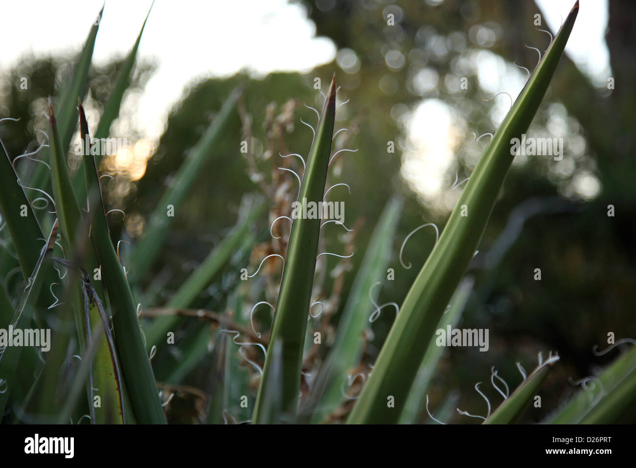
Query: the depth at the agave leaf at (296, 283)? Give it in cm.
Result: 28.7 centimetres
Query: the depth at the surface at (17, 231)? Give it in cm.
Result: 30.9 centimetres
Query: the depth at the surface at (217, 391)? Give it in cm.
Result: 32.9 centimetres
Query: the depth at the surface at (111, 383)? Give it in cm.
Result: 28.3 centimetres
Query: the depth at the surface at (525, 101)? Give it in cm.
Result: 28.0 centimetres
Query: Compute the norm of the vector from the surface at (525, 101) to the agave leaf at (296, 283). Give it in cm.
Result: 14.9 centimetres
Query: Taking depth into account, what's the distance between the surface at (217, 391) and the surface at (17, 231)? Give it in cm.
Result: 14.6 centimetres
